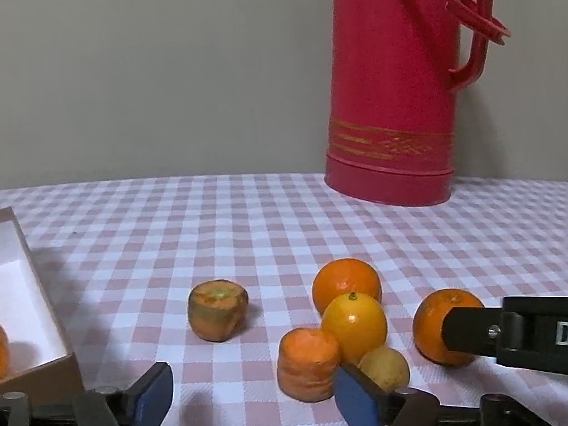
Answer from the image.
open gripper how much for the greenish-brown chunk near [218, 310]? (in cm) 3.2 centimetres
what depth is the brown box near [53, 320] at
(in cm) 16.5 centimetres
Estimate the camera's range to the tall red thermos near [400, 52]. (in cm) 34.7 centimetres
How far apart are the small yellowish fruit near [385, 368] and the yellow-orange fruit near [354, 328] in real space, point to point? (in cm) 2.6 centimetres
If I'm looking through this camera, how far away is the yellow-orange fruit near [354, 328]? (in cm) 18.6 centimetres
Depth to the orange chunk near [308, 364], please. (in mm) 174 millimetres
